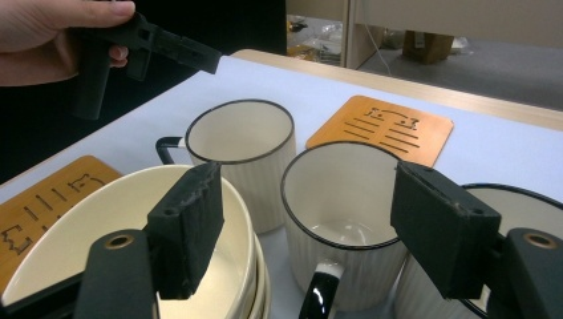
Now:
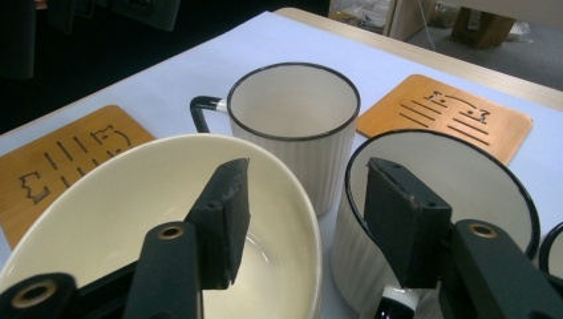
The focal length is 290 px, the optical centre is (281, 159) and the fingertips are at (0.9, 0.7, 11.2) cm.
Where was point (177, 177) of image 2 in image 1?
[145, 204]
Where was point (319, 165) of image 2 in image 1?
[266, 181]
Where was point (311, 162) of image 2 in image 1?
[258, 180]
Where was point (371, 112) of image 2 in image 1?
[320, 132]
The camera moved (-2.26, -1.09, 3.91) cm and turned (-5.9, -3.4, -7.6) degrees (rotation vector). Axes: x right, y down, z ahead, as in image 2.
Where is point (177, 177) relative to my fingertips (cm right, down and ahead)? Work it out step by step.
Match in image 1: (145, 204)
Lens distortion: small
Without the rotation = (145, 204) rotated by (5.9, 3.4, 7.6) degrees = (164, 157)
Disparity in y = 157 - 177 = -20 px
Pixels from centre = 157 - 159 = -2 px
Depth = (focal length * move down - pixels from centre * move ahead) / disparity = (290 * (-1.09) - (-2) * 3.91) / (-20) = (-316.1 - (-7.82)) / (-20) = -308.28 / (-20) = 15.4 cm
Right of the camera = (x - centre x) * depth / focal length = (177 - 281) * 15.4 / 290 = -5.5 cm
Down from the camera = (y - centre y) * depth / focal length = (177 - 159) * 15.4 / 290 = 1.0 cm
Offset = (right, down, depth) - fingertips = (-5.5, 1.0, 15.4) - (0.9, 0.7, 11.2) = (-6.4, 0.3, 4.2) cm
Between the fingers? no
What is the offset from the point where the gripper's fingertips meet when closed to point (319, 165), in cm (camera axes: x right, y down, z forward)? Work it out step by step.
Match in image 1: (266, 181)
Lens distortion: small
Without the rotation = (266, 181) rotated by (5.9, 3.4, 7.6) degrees = (282, 150)
Disparity in x = 282 - 319 = -37 px
Pixels from centre = 282 - 281 = 1 px
Depth = (focal length * move right - pixels from centre * move ahead) / disparity = (290 * (-2.26) - 1 * 3.91) / (-37) = (-655.4 - 3.91) / (-37) = -659.31 / (-37) = 17.8 cm
Right of the camera = (x - centre x) * depth / focal length = (319 - 281) * 17.8 / 290 = 2.3 cm
Down from the camera = (y - centre y) * depth / focal length = (165 - 159) * 17.8 / 290 = 0.4 cm
Offset = (right, down, depth) - fingertips = (2.3, 0.4, 17.8) - (0.9, 0.7, 11.2) = (1.4, -0.3, 6.6) cm
Between the fingers? no
